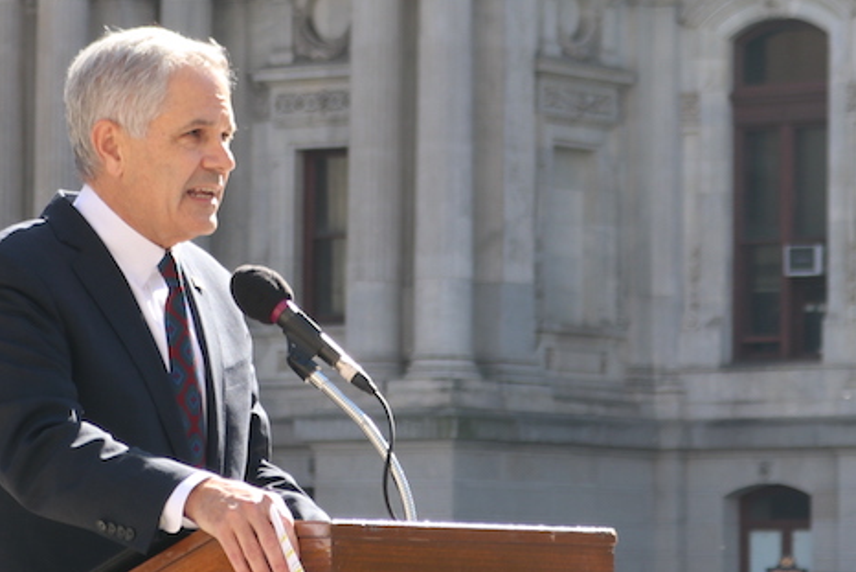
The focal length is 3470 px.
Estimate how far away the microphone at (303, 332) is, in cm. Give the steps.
Edges: (242, 265), (373, 396)
Physical span across the line of sight: about 33.8 cm
Span in the image = sqrt((373 - 242)^2 + (396 - 265)^2) = 185 px
Depth = focal length * physical span / span in the image = 3470 * 33.8 / 185 = 634.0 cm
